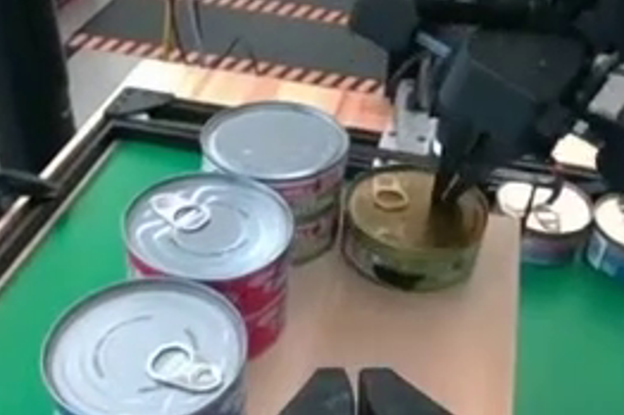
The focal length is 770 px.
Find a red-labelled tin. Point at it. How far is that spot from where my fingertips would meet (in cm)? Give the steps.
Where the fingertips would meet: at (356, 400), depth ~ 11.0 cm
Red-labelled tin: at (210, 254), depth ~ 37.4 cm
Ahead = object depth - fingertip depth = 37.4 - 11.0 = 26.4 cm
Right of the fingertips ~ -4.6 cm
Down from the fingertips ~ -2.4 cm
Total distance = sqrt(ahead**2 + right**2 + down**2) = sqrt(26.4**2 + (-4.6)**2 + (-2.4)**2) = 26.9 cm
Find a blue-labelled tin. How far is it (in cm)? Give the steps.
Location: (148, 397)
Opposite edges: (51, 394), (244, 394)
Size in the image = 244 - 51 = 193 px
True size ~ 7.7 cm
Depth = focal length * true size / size in the image = 770 * 7.7 / 193 = 30.7 cm
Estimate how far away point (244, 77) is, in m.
0.933
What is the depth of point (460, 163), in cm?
43.4
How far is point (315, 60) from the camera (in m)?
2.548
